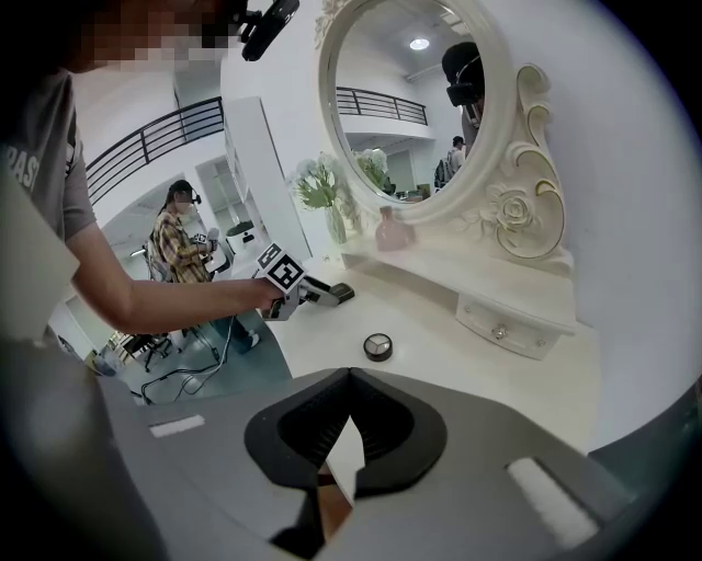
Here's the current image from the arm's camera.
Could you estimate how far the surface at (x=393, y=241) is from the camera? 40 centimeters.
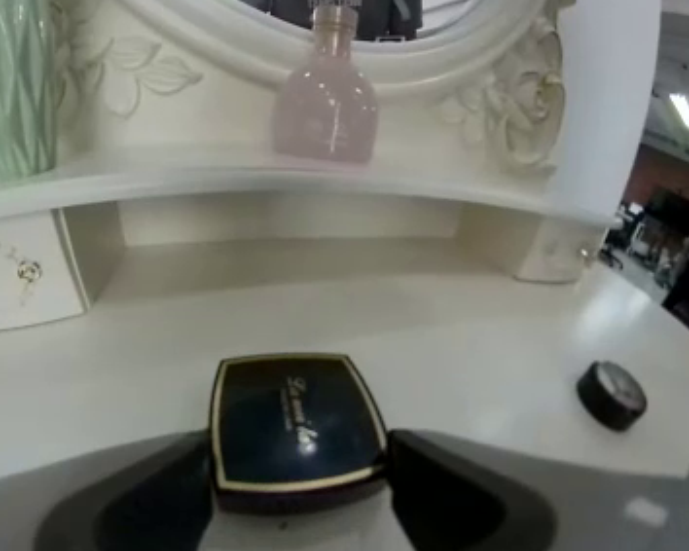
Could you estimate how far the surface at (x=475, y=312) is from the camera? 24 centimeters.
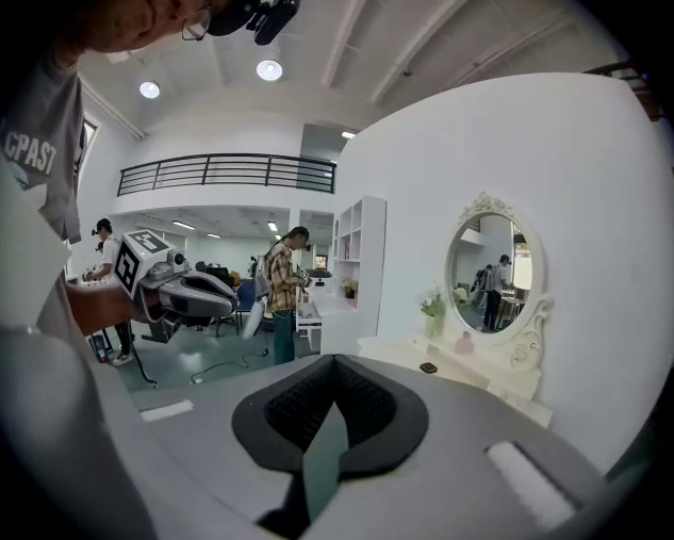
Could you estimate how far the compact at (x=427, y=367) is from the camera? 64 centimeters.
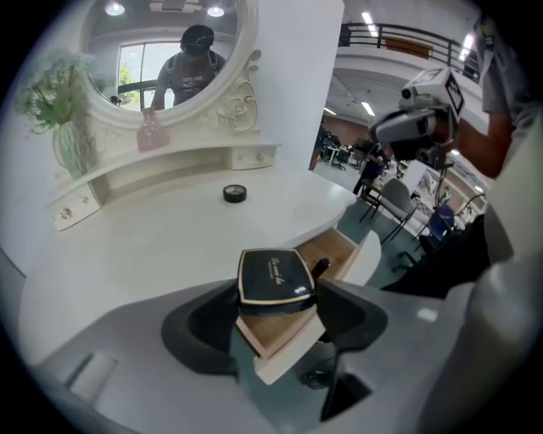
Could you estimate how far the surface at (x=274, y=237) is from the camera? 20 centimeters.
